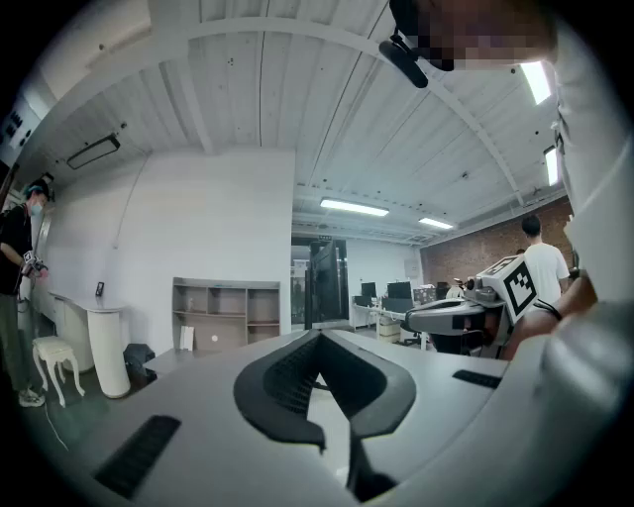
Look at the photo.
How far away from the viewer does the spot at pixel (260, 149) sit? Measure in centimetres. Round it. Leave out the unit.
151
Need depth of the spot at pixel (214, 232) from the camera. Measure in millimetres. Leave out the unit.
1204
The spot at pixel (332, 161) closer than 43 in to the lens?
Nope.
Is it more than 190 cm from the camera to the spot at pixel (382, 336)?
Yep.
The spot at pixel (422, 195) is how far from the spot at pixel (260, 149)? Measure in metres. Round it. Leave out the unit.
2.87
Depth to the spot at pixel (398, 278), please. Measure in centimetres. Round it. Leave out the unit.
437
